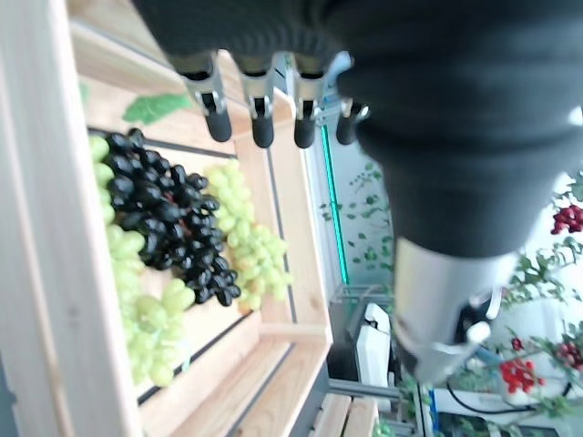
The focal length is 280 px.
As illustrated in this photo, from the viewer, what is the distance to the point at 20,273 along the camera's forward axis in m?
0.112

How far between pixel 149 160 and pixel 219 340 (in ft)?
0.633

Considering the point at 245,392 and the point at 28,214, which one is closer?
the point at 28,214

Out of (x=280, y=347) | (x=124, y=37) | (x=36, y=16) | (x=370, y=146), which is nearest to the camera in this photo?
(x=370, y=146)

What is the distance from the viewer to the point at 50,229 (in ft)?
0.353

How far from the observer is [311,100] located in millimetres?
139

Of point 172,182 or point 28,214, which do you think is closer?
point 28,214

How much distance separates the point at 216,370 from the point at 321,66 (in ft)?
0.978

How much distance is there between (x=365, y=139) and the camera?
62 mm

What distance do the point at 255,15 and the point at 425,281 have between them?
0.072 meters

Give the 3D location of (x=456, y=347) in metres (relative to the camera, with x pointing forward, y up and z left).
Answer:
(0.077, -0.030, -0.043)

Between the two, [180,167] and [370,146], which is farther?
[180,167]

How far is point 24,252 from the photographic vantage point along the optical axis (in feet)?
0.360

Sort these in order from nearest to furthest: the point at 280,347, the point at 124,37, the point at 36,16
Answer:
the point at 36,16
the point at 124,37
the point at 280,347

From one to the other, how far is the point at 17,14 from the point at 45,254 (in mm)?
86

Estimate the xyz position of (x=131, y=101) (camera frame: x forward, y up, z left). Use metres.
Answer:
(0.228, 0.106, 0.132)

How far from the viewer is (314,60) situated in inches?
3.82

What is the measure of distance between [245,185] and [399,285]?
1.002 ft

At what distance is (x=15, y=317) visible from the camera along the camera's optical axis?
0.116 metres

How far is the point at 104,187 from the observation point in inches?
7.37

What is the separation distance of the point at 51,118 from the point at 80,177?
0.89 inches

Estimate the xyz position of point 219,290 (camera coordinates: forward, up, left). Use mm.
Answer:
(286, -56, 79)

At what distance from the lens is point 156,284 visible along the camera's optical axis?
236mm
